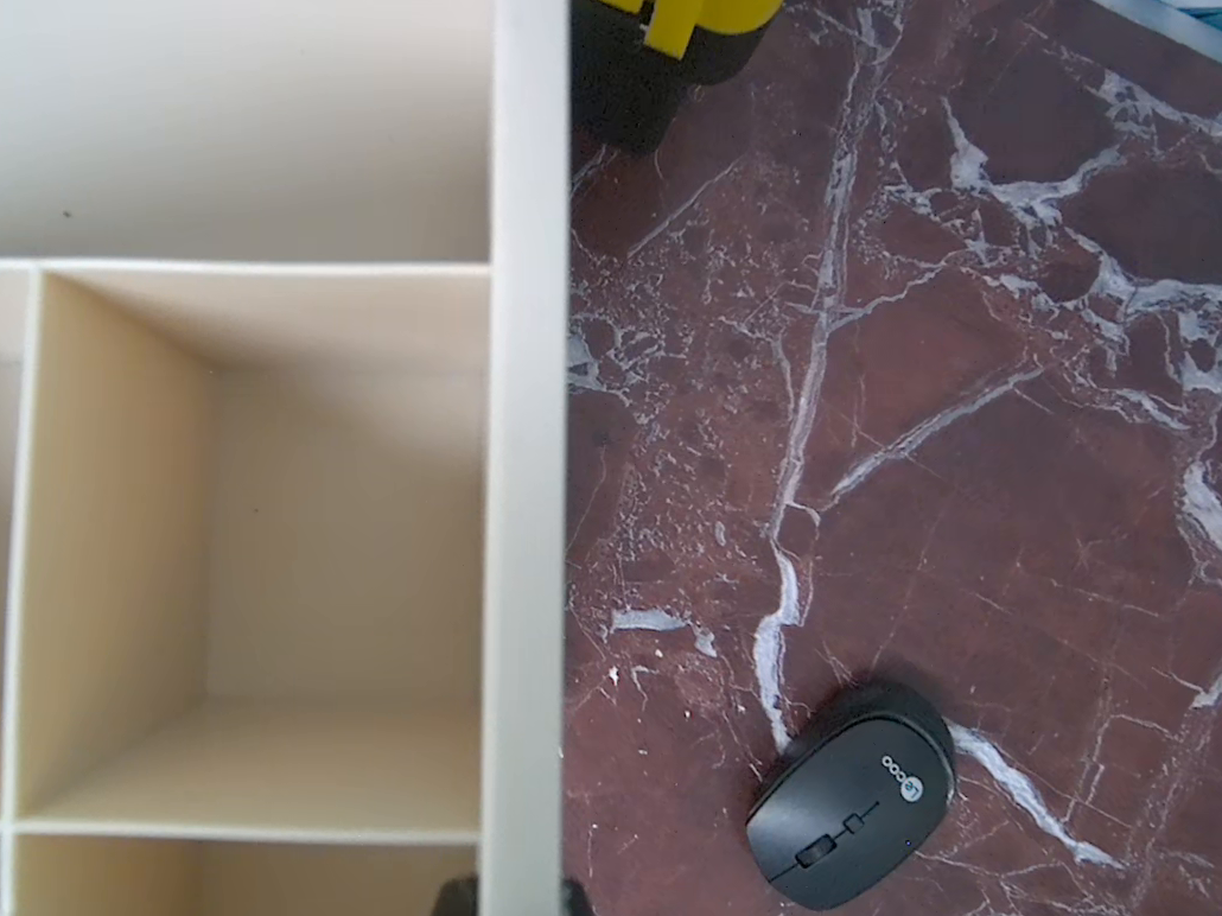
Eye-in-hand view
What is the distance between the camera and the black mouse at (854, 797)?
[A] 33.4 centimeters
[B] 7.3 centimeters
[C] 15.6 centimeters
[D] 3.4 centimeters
[A]
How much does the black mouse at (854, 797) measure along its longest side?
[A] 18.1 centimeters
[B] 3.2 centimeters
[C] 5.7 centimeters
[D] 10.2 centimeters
[D]
